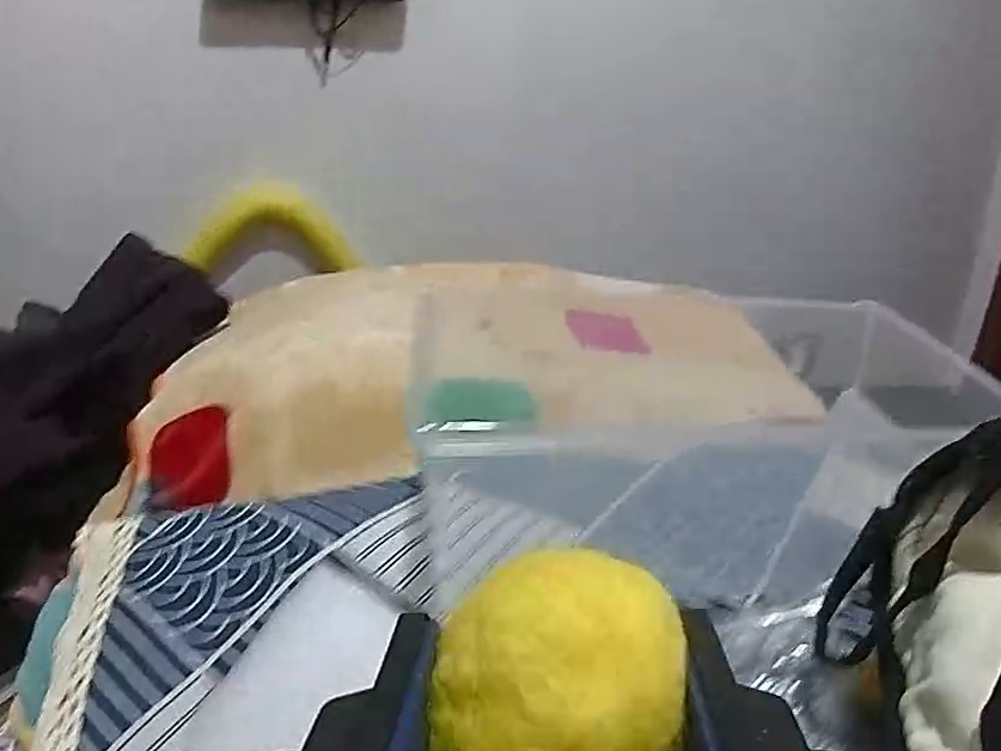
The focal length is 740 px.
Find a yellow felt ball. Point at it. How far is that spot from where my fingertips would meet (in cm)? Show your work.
Where the fingertips would meet: pixel (556, 639), depth ≈ 13.1 cm
Yellow felt ball: pixel (559, 660), depth ≈ 9.5 cm
Ahead = object depth − fingertip depth = 9.5 − 13.1 = -3.6 cm
Right of the fingertips ≈ 0.0 cm
Down from the fingertips ≈ -0.7 cm
Straight-line distance = √(ahead² + right² + down²) = √((-3.6)² + 0.0² + (-0.7)²) = 3.7 cm
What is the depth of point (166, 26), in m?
1.117
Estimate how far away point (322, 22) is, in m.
1.225
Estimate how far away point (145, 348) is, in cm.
66.4
